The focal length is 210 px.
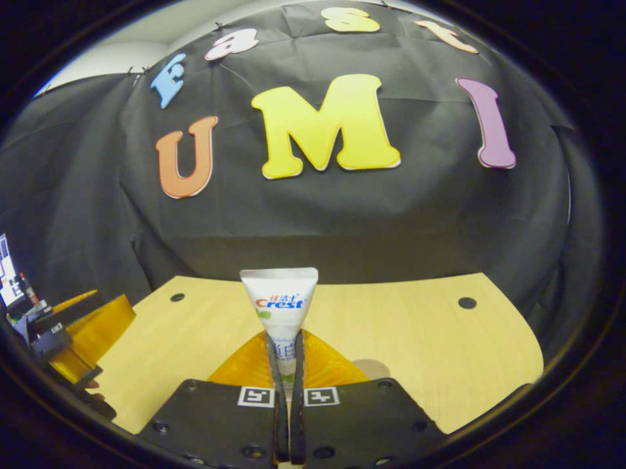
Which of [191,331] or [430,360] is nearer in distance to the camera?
[430,360]

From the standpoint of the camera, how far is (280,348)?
0.388 ft

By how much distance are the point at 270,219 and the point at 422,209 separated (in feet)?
1.270

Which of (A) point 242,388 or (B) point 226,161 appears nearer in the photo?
(A) point 242,388

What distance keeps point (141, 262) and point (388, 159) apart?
3.377 ft

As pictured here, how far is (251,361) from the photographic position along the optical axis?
9.1cm

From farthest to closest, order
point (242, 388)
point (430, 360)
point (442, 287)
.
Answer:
point (442, 287), point (430, 360), point (242, 388)

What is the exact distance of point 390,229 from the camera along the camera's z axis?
485mm

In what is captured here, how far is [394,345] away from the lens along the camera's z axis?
1.073 feet

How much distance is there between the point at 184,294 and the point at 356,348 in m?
0.532

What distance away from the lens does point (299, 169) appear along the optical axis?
1.648ft

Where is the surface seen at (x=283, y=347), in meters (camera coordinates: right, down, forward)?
(-0.017, 0.085, 0.118)

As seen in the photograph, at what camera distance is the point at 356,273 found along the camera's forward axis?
0.546 meters

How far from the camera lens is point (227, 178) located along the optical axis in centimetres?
53.8

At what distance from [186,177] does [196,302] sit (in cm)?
45.1

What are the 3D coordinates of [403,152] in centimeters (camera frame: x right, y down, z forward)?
(21.8, -21.8, 42.3)

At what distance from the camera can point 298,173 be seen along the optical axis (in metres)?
0.505

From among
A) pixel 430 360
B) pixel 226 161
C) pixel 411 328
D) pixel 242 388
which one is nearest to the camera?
pixel 242 388

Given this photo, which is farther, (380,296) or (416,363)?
(380,296)

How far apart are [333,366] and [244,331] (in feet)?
1.260

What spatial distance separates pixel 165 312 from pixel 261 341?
1.741 ft

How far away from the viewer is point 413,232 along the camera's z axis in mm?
475

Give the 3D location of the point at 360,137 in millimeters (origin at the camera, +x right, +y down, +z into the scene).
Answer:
(120, -263, 442)
